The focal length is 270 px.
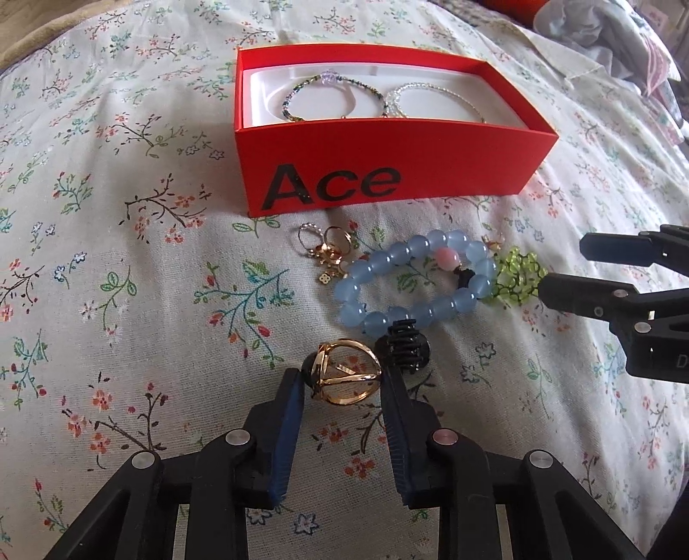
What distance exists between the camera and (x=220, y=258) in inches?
5.62

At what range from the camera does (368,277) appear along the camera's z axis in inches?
5.95

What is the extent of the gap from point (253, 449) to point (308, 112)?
0.522 feet

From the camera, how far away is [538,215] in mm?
188

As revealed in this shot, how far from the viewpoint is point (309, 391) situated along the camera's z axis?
0.403 feet

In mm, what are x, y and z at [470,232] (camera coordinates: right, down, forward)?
(71, -33, 168)

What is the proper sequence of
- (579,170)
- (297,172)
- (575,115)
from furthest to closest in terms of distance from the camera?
(575,115), (579,170), (297,172)

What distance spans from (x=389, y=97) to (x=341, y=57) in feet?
0.141

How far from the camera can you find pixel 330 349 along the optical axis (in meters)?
0.117

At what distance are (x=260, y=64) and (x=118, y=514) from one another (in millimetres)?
218

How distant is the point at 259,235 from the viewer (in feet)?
0.498

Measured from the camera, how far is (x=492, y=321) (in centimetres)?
14.3

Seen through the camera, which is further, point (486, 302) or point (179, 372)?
point (486, 302)

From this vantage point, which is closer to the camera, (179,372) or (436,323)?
(179,372)

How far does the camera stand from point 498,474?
64 mm

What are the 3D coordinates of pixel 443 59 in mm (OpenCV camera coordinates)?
(69, -161, 171)

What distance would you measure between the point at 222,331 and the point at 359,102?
5.62 inches

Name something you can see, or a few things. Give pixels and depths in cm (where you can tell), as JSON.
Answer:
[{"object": "lime-green bead bracelet", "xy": [519, 278]}, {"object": "dark multicolour seed-bead bracelet", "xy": [331, 97]}, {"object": "clear bead bracelet", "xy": [435, 99]}, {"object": "open red cardboard box", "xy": [387, 163], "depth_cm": 14.4}, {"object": "pale blue glass-bead bracelet", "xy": [420, 284]}]
